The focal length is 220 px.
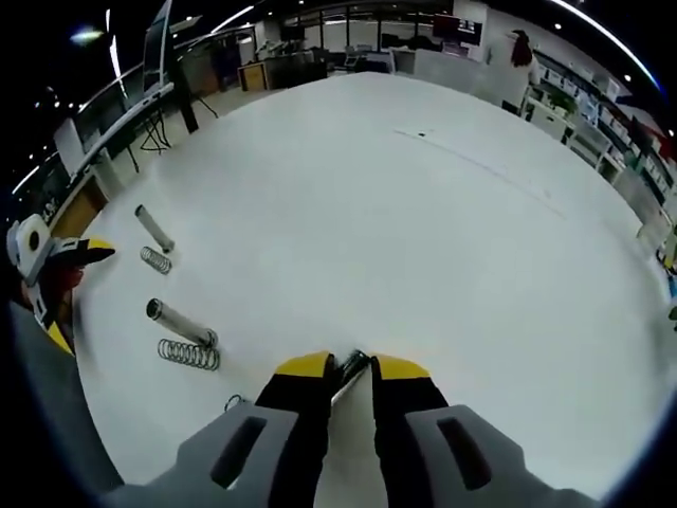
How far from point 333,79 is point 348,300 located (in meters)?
0.780

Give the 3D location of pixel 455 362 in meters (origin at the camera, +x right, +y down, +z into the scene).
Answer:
(0.068, 0.066, 0.120)

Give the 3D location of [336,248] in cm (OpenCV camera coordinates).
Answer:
(-0.8, -0.8, 17.2)

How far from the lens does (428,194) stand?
0.688 feet

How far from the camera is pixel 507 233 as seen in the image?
0.594ft

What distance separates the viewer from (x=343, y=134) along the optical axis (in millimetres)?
292

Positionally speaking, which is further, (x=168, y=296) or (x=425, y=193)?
(x=425, y=193)

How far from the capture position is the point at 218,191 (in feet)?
0.739

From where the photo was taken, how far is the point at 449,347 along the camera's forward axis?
12.6 cm

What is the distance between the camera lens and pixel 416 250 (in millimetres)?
170

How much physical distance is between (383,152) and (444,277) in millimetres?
182

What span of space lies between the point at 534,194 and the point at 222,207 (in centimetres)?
39.7

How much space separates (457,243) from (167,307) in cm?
21.0

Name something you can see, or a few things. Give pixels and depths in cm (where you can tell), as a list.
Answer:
- short steel pin (360, 361): 12.0 cm
- dark flat monitor (162, 48)

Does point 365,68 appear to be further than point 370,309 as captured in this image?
Yes

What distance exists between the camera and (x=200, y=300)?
14.7 cm

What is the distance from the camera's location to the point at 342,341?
5.18 inches
